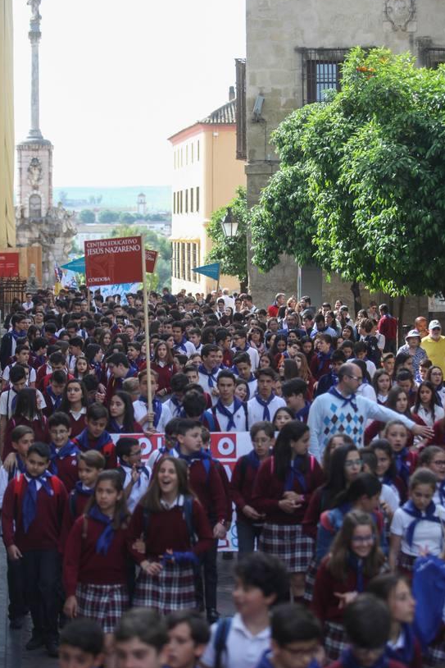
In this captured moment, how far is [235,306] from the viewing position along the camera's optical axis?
1277 inches

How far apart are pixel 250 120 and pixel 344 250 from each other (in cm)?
1191

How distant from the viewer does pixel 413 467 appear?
9.56m

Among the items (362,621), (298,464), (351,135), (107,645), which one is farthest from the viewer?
(351,135)

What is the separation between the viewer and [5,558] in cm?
1244

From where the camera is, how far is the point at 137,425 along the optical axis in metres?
11.9

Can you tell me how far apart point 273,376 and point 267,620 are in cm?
642

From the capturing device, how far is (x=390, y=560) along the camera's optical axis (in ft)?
25.5

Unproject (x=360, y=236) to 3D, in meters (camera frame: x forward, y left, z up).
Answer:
(26.28, -2.65, 1.86)

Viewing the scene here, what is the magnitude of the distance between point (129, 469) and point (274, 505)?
1330 mm

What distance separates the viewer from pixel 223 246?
174ft

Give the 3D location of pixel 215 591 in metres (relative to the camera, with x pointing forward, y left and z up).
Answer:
(10.00, 0.05, -1.87)

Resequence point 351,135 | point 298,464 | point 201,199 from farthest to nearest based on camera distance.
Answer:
point 201,199
point 351,135
point 298,464

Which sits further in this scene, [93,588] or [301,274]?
[301,274]

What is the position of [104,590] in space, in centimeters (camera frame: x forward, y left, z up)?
(815, 70, -152)

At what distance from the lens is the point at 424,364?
14.4 meters

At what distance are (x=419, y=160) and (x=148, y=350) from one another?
1245cm

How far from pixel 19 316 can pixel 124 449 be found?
1041 centimetres

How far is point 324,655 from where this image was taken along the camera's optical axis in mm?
6403

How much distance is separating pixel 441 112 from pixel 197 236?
5524 centimetres

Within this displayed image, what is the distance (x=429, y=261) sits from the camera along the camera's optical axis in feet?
76.5

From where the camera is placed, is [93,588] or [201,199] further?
[201,199]

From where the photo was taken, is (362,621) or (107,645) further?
(107,645)
